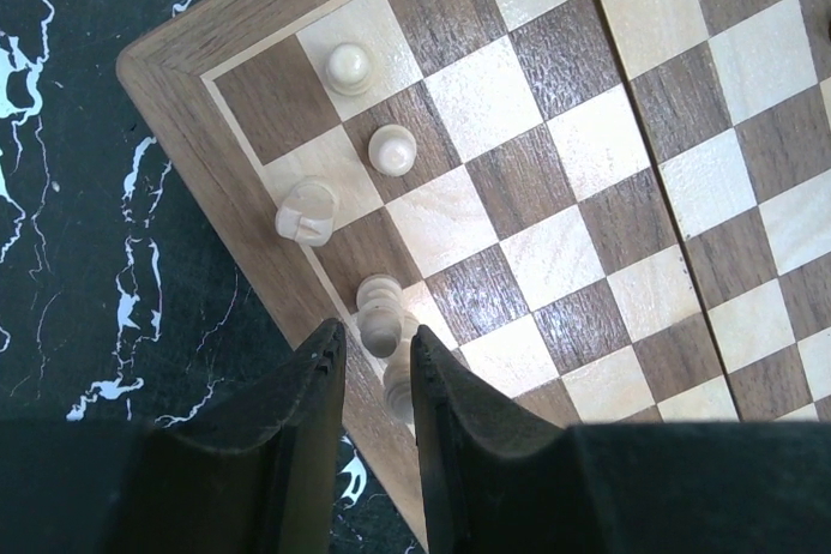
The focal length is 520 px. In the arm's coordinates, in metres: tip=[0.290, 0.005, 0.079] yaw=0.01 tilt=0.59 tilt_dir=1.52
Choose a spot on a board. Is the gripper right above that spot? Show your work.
Board: at (631, 235)
Spot straight below the gripper: (375, 326)
Gap right in the image ~ 0.092 m
Gap up in the image ~ 0.019 m
Image right, in the arm's axes = (cos(yaw), sin(yaw)) = (cos(0.01), sin(0.01)) = (1.000, 0.010)
Image up, in the arm's axes = (-sin(yaw), cos(yaw)) = (-0.010, 1.000)
Move = gap right * image right + gap up * image up = 0.092 * (1.000, 0.010) + 0.019 * (-0.010, 1.000) = (0.092, 0.020) m
Target = tip + move = (0.290, 0.005) + (0.092, 0.020) = (0.382, 0.025) m
Length of the move = sqrt(0.092**2 + 0.020**2) = 0.094 m
Lined up (within 0.02 m)? 0.094 >= 0.02, so no
